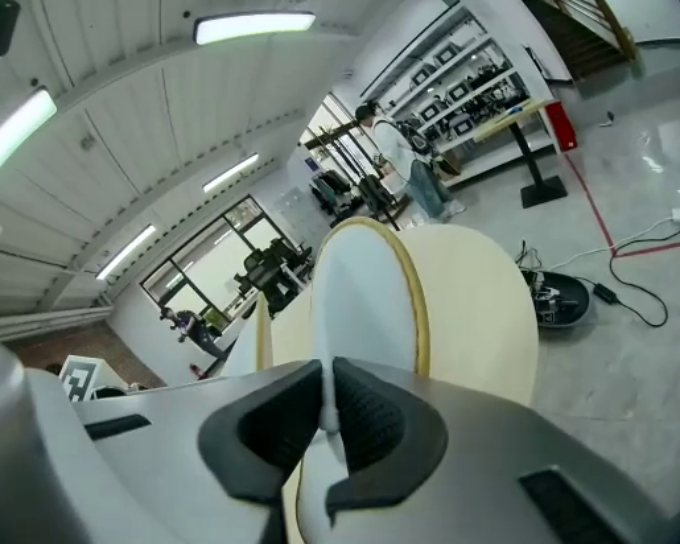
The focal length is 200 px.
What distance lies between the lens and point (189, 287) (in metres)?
4.086

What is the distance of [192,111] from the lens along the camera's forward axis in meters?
1.597

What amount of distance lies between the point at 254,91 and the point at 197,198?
8.527ft

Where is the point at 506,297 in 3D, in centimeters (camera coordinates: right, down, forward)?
(26.0, 4.3, 26.6)

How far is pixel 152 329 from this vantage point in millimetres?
3446

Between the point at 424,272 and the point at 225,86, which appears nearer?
the point at 424,272

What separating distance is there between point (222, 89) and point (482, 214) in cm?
332.5

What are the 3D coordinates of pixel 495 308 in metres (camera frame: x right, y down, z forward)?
(0.241, 0.058, 0.269)

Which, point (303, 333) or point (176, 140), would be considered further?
point (176, 140)

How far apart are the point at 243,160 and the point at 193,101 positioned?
1626 mm

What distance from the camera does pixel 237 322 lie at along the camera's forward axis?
172.07 inches

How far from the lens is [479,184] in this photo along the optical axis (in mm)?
2288

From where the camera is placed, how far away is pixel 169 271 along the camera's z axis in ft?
12.624

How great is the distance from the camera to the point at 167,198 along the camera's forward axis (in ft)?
8.672

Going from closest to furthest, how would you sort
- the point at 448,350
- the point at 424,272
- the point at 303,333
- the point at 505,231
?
the point at 448,350, the point at 424,272, the point at 303,333, the point at 505,231

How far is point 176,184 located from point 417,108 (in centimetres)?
365.8

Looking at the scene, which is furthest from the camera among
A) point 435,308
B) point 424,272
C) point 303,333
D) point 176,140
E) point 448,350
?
point 176,140

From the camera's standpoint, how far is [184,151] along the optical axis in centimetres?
209.5

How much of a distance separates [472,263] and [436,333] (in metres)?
0.173

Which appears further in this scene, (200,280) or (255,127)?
(200,280)

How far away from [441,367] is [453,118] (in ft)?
10.072

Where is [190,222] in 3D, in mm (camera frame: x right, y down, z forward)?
(-3493, -1136, 3923)

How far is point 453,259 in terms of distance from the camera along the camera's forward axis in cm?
42.7
